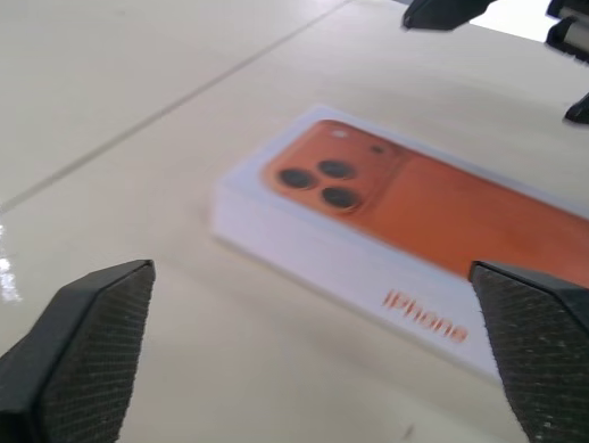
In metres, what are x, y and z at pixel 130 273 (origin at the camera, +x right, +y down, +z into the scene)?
(-0.033, 0.010, 0.087)

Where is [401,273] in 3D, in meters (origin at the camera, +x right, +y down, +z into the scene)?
(0.037, 0.018, 0.158)

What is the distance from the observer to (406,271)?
157 millimetres

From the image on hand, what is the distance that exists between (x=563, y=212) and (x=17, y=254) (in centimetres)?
22.7

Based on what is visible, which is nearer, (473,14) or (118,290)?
(118,290)

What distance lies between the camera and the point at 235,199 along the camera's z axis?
173 mm

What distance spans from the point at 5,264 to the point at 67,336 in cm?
12.2

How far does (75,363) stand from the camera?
0.203 ft

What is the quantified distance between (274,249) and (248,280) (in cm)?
1.6

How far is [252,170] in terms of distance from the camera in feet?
0.59

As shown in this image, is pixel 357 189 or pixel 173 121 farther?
pixel 173 121

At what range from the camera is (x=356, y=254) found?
0.533ft

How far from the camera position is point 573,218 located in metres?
0.20

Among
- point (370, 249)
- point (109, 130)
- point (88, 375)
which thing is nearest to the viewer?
point (88, 375)

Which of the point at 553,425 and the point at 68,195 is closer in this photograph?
the point at 553,425

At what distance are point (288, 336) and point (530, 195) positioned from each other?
0.432ft

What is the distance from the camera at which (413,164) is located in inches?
8.23

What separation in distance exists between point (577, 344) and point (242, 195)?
122 millimetres

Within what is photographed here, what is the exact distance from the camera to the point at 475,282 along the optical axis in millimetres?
102

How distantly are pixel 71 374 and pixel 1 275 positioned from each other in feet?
0.40

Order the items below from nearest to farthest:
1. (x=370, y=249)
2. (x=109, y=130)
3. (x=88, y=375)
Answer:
1. (x=88, y=375)
2. (x=370, y=249)
3. (x=109, y=130)

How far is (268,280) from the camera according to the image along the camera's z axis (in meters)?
0.18

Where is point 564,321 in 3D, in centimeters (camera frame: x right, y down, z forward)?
(4.3, 1.6, 7.3)
